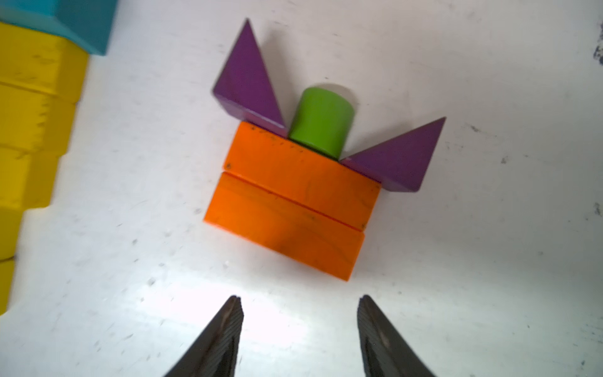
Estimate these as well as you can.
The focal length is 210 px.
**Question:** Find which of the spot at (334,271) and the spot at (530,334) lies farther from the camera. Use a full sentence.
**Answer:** Comparing the spot at (334,271) with the spot at (530,334), the object at greater depth is the spot at (530,334).

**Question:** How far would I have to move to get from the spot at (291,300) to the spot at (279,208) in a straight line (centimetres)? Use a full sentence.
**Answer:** The distance from the spot at (291,300) to the spot at (279,208) is 5.8 centimeters.

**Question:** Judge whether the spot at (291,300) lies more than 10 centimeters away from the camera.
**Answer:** yep

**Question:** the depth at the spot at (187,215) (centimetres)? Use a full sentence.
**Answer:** The camera sees the spot at (187,215) at a depth of 13.1 centimeters.

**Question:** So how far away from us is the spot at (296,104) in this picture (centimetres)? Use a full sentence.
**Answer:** In this image, the depth of the spot at (296,104) is roughly 13.6 centimeters.

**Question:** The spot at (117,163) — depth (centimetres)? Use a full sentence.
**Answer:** Along the camera's viewing axis, the spot at (117,163) is 12.8 centimeters out.

